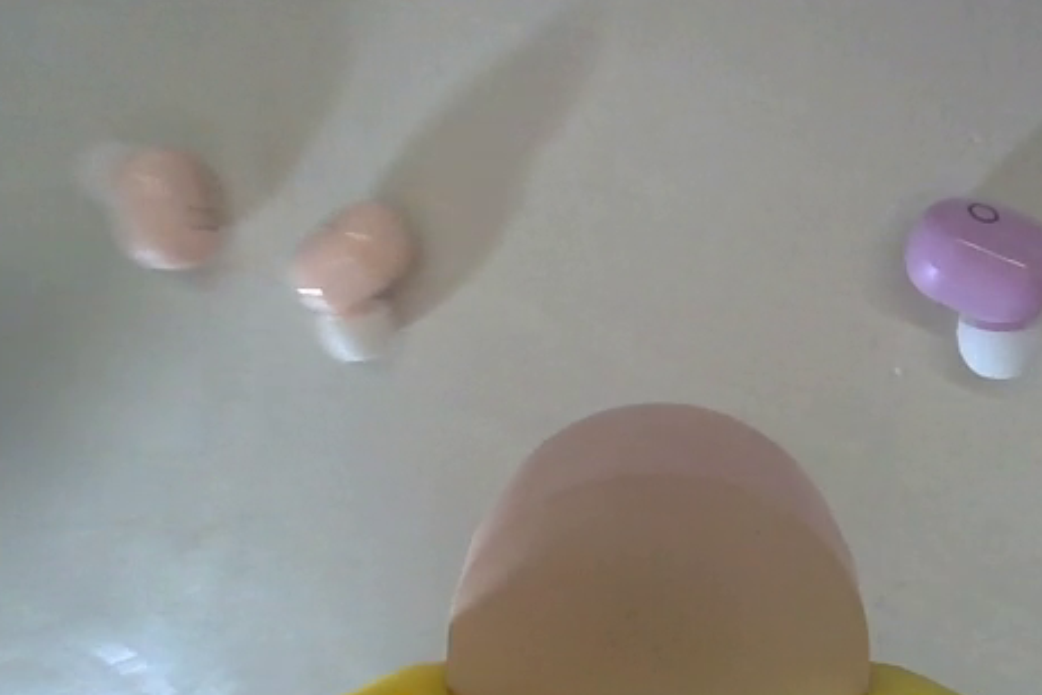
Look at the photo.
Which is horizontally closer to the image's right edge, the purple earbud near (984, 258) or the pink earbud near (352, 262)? The purple earbud
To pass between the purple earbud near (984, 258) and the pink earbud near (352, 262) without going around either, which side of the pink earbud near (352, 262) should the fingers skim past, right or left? Right
